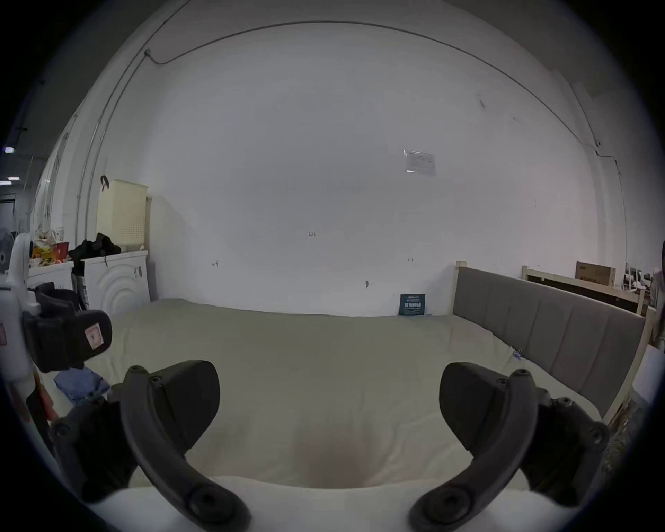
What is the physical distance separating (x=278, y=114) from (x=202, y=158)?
2.035 ft

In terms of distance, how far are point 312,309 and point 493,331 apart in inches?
39.66

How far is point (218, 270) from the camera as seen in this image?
115.7 cm

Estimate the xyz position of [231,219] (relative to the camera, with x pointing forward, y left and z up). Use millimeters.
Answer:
(1121, 642, 298)

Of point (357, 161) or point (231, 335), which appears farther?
point (357, 161)

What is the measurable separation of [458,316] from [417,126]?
4.173ft

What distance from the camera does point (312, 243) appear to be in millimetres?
1142

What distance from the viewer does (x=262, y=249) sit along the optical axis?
1144 mm

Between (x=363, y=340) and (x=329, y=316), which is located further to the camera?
(x=329, y=316)

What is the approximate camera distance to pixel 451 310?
1.156 meters

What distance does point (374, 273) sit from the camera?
1.165 m

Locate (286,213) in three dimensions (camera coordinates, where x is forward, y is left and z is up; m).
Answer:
(1.121, 0.273, 0.312)

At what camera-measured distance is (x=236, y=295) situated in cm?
117.5

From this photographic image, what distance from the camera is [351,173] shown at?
1094 millimetres

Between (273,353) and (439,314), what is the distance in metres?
1.076

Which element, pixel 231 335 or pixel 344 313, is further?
pixel 344 313

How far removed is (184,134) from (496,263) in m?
2.614

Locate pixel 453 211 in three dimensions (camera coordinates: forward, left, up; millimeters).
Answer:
(1118, -803, 365)

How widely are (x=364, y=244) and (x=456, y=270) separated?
2.119 feet

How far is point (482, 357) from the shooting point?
0.553 metres

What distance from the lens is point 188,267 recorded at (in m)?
1.153
